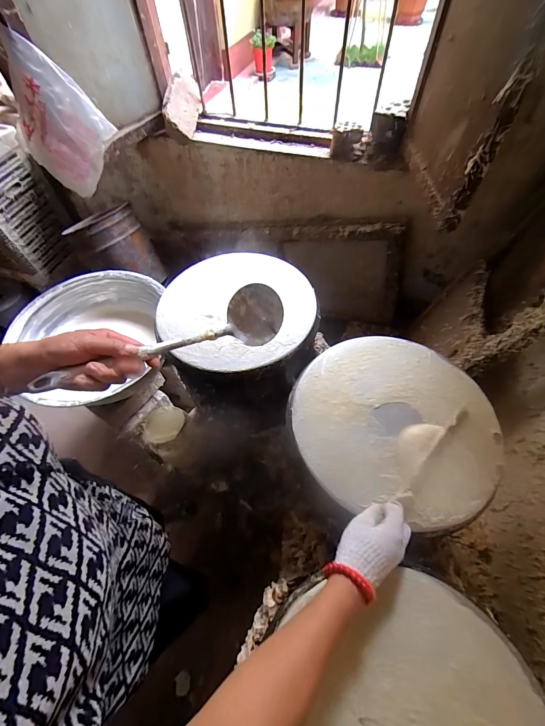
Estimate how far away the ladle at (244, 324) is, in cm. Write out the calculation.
Endpoints: (32, 391), (270, 287)
Physical size ~ 35.9 cm
Size in the image = sqrt((270 - 32)**2 + (391 - 287)**2) = 260 px
Focal length ~ 310 px
Distance = focal length * physical size / size in the image = 310 * 35.9 / 260 = 42.8 cm
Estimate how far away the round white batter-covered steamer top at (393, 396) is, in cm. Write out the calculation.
Endpoints: (291, 431), (501, 431)
Physical size ~ 38.9 cm
Size in the image = 501 - 291 = 210 px
Distance = focal length * physical size / size in the image = 310 * 38.9 / 210 = 57.4 cm
